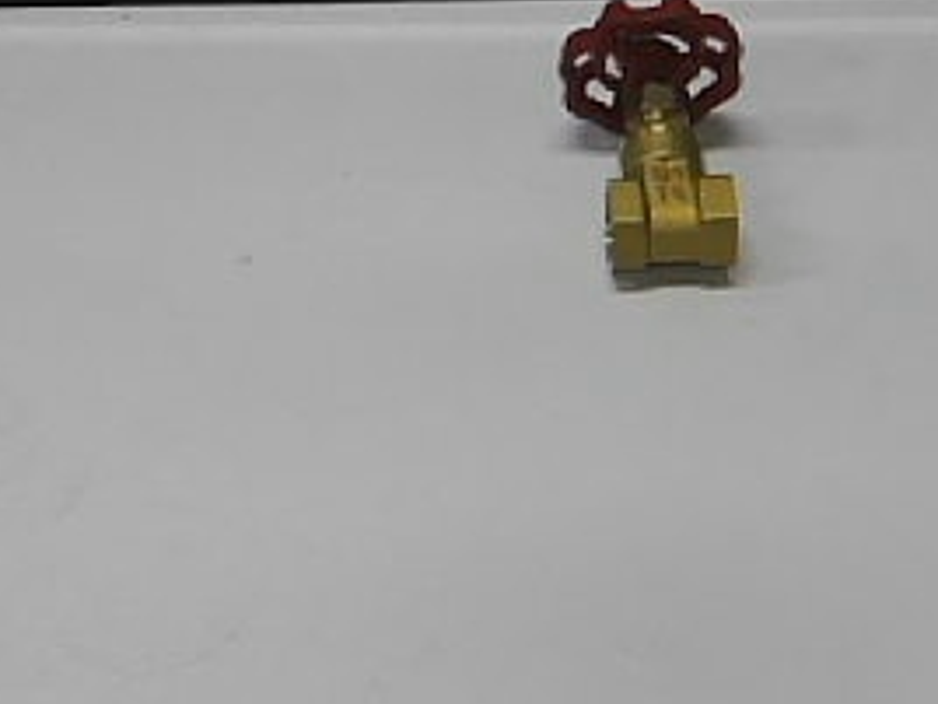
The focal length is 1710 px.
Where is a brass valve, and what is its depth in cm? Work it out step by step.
Pixel: (649, 68)
Endpoints: (648, 6), (660, 265)
Apparent span = √((660 - 648)² + (265 - 6)²) = 259 px
Real span ≈ 7.3 cm
Distance from the camera = focal length · real span / apparent span = 1710 · 7.3 / 259 = 48.2 cm
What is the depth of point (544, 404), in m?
0.436
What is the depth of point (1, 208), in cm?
47.6
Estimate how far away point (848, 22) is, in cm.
54.5
